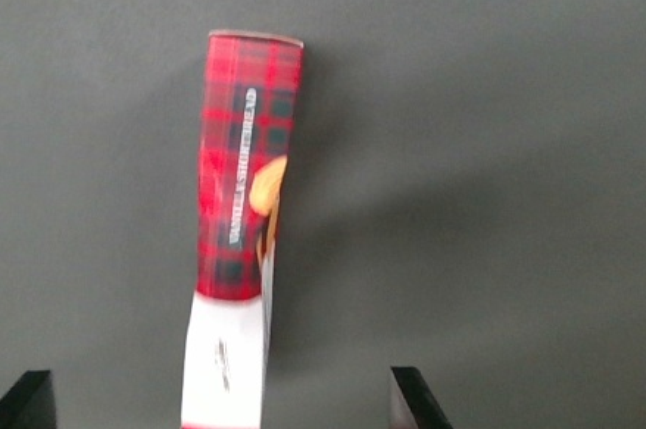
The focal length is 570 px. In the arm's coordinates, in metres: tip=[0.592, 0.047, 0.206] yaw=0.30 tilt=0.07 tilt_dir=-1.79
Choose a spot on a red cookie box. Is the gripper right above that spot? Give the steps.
Red cookie box: at (246, 228)
Spot straight below the gripper: (239, 257)
Gap right in the picture ≈ 0.003 m
Gap up in the picture ≈ 0.014 m
Picture right, in the arm's axes = (cos(yaw), sin(yaw)) = (cos(0.30), sin(0.30)) = (0.955, 0.296)
Picture up, in the arm's axes = (-sin(yaw), cos(yaw)) = (-0.296, 0.955)
Move = gap right · picture right + gap up · picture up = 0.003 · (0.955, 0.296) + 0.014 · (-0.296, 0.955) = (-0.001, 0.014) m
Goal = tip + move = (0.592, 0.047) + (-0.001, 0.014) = (0.591, 0.061) m
Length of the move = √((-0.001)² + 0.014²) = 0.014 m
Lined up (within 0.02 m)? 0.014 < 0.02, so yes
